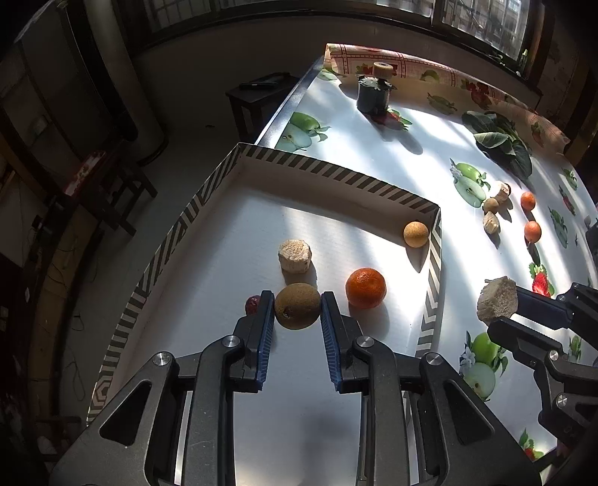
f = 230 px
The depth offset of the surface at <364, 194> relative to the surface at <166, 257> is 50 mm.
In camera coordinates, the surface at <384, 187> has a depth of 210 mm.
The surface at <194, 279> has a depth from the camera of 192 mm.
From where the picture was taken, the surface at <323, 277> is about 199 mm away.
The surface at <244, 372> lies at roughly 68 mm from the camera.
The surface at <194, 279> lies at a distance from the surface at <166, 257> of about 33 mm.
The 3D distance between the surface at <364, 194> and the surface at <244, 372> comes to 204 mm.
From the lens, the surface at <313, 56> is about 974 mm away.
